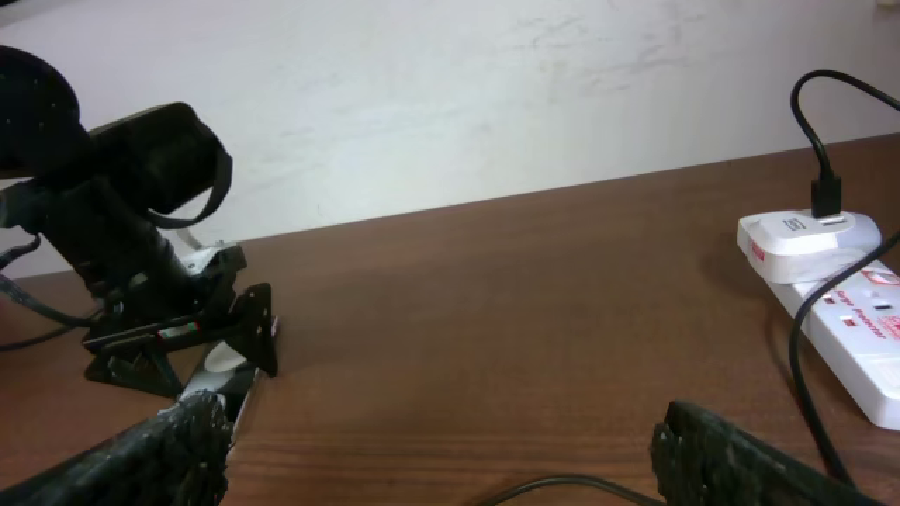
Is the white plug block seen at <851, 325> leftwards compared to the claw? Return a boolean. false
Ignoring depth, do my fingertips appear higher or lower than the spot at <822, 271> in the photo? lower
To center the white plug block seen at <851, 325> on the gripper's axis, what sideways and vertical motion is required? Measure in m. 0.242 m right, 0.082 m down
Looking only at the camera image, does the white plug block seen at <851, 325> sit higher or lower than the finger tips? higher
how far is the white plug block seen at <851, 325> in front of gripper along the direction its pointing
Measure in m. 0.159 m
